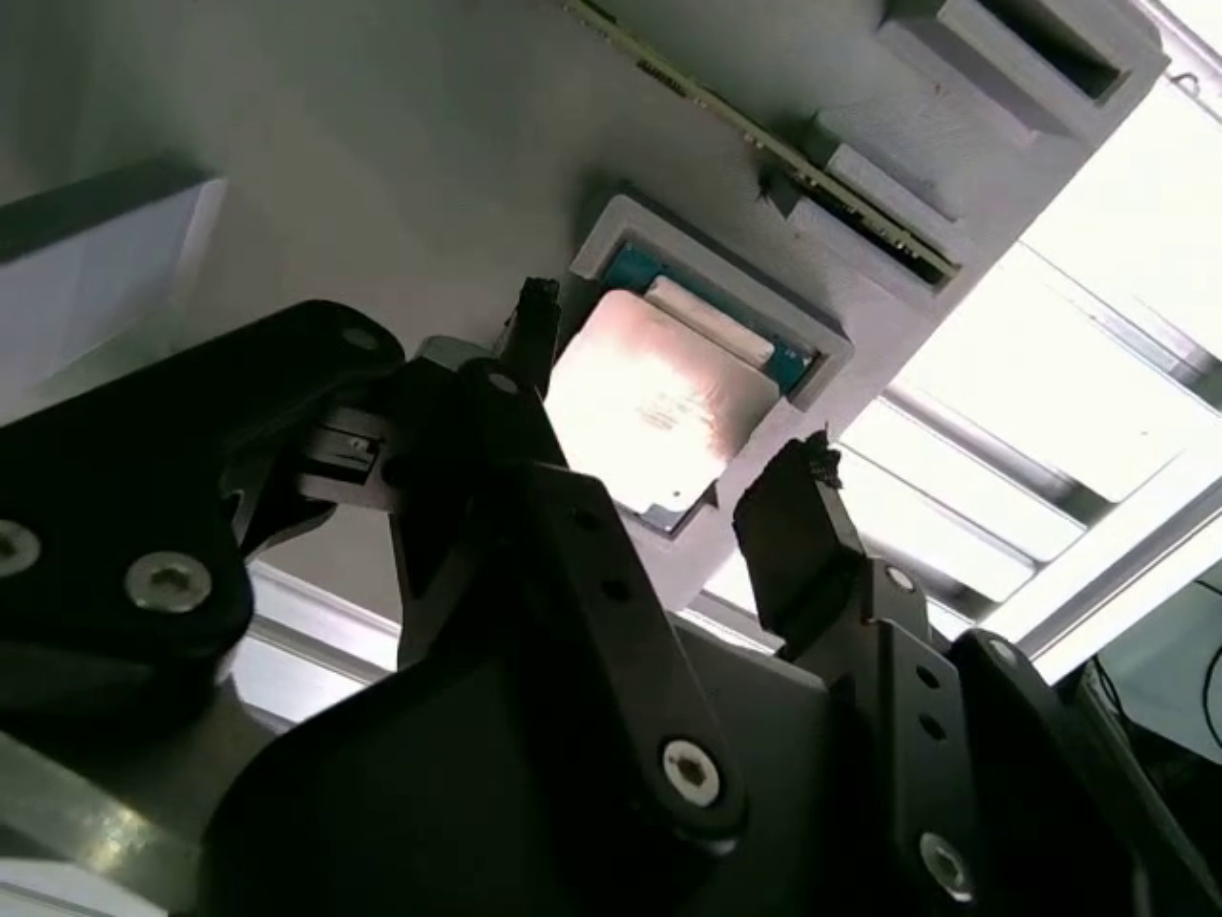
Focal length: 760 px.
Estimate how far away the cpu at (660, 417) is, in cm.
16.4
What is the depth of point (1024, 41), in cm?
12.0
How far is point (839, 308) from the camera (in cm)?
16.0
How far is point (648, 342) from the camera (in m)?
0.152
